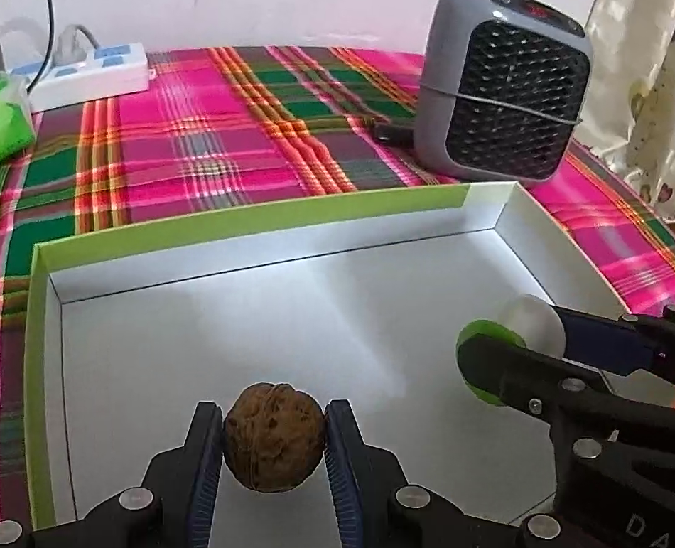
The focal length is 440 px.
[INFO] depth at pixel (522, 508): 14cm
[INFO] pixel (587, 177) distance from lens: 36cm
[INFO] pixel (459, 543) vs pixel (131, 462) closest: Pixel (459, 543)
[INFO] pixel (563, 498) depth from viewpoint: 8cm
